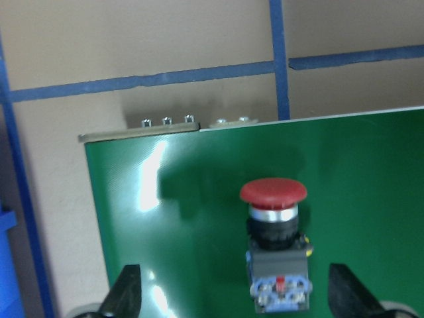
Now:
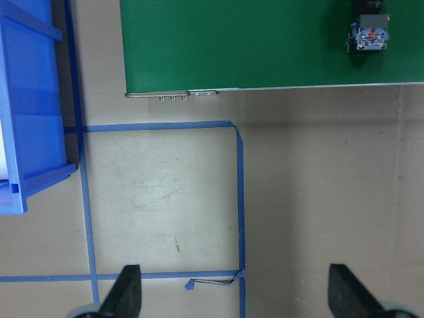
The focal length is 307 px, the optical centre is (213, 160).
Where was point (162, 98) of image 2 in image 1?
out of view
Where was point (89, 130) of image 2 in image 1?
out of view
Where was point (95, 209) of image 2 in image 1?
out of view
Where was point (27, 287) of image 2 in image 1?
out of view
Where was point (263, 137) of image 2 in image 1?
out of view
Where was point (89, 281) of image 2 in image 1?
out of view
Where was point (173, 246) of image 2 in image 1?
out of view
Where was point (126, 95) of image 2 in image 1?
out of view
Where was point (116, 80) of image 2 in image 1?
[104, 273]
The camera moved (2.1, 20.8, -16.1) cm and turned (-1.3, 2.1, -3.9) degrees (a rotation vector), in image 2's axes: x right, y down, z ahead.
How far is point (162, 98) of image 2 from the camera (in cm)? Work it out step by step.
In image 1: out of view, so can't triangulate
Depth by eye ≈ 39.1 cm
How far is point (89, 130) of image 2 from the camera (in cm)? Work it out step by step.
In image 1: out of view, so can't triangulate
Depth by eye ≈ 45.9 cm
